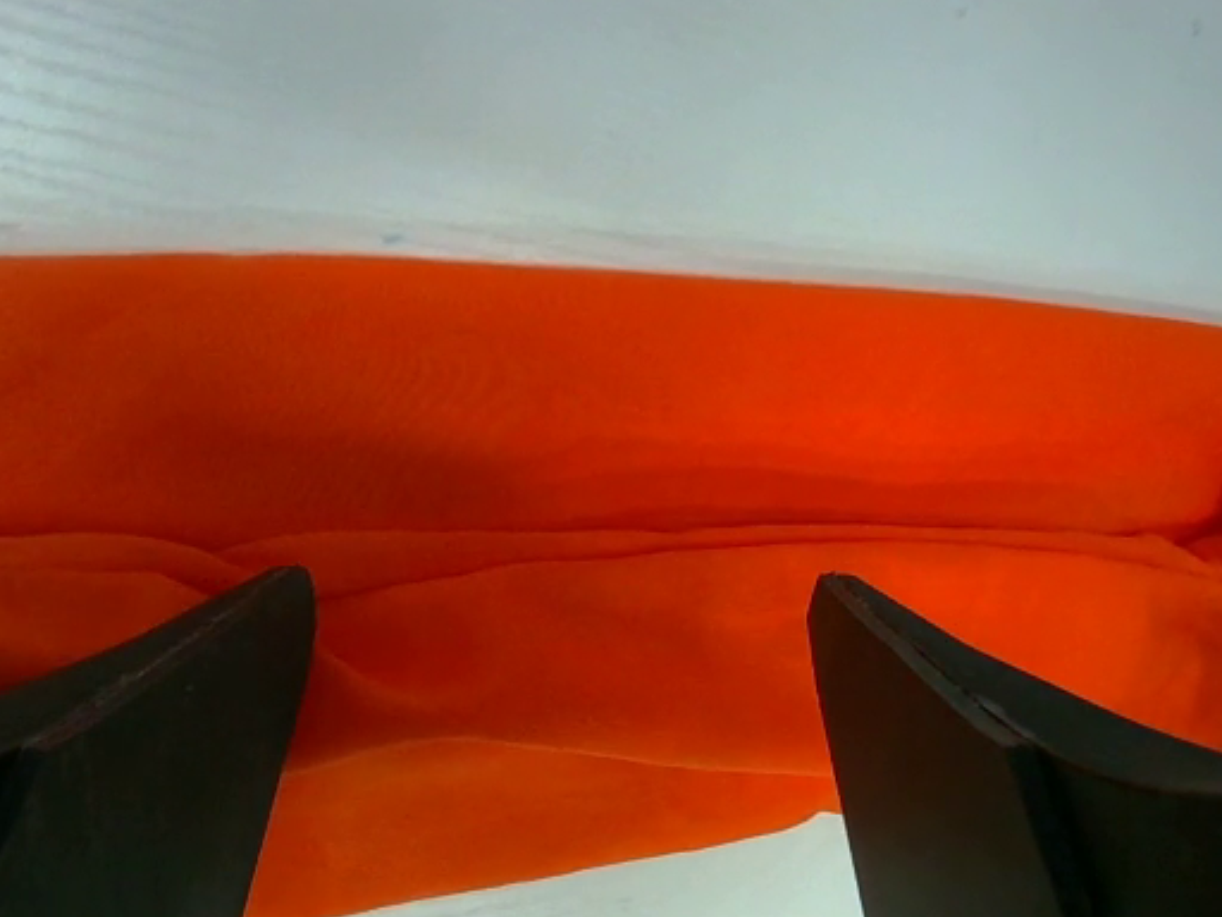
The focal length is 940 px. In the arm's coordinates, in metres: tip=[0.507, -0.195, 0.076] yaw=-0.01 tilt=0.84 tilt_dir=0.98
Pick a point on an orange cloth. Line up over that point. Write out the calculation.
Orange cloth: pixel (566, 493)
Where the gripper would land: (449, 530)
Offset right in the picture ≈ 0.027 m
Offset up in the picture ≈ 0.004 m
Picture right, in the arm's axes = (cos(yaw), sin(yaw)) = (cos(-0.01), sin(-0.01)) = (1.000, -0.010)
Picture up, in the arm's axes = (-sin(yaw), cos(yaw)) = (0.010, 1.000)
Move = offset right * picture right + offset up * picture up = 0.027 * (1.000, -0.010) + 0.004 * (0.010, 1.000) = (0.027, 0.004) m
Goal = tip + move = (0.507, -0.195) + (0.027, 0.004) = (0.534, -0.191) m
Length of the move = sqrt(0.027^2 + 0.004^2) = 0.027 m
Lined up before moving (within 0.02 m)? 0.027 >= 0.02, so no
